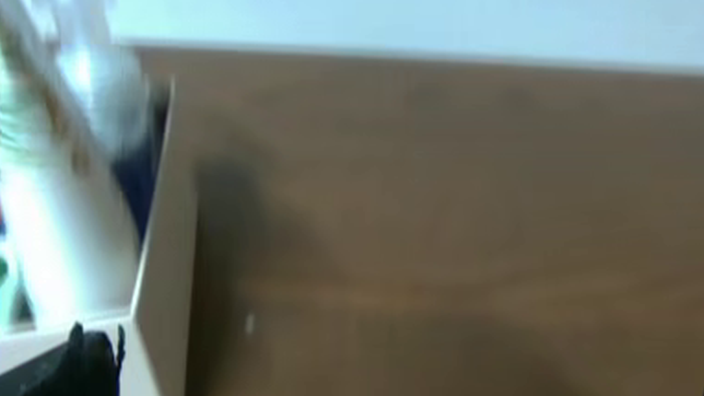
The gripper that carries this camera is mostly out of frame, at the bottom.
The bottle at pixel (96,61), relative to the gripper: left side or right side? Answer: Left.
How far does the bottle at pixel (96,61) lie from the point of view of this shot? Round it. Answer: 28 centimetres.
